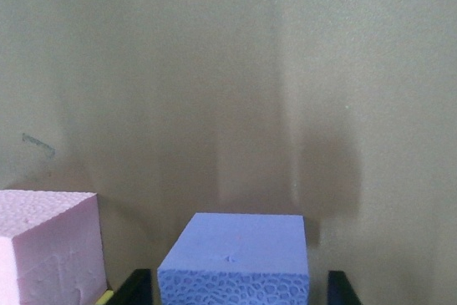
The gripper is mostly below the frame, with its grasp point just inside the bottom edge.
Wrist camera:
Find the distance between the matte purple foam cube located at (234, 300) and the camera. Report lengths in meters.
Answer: Approximately 0.123 m.
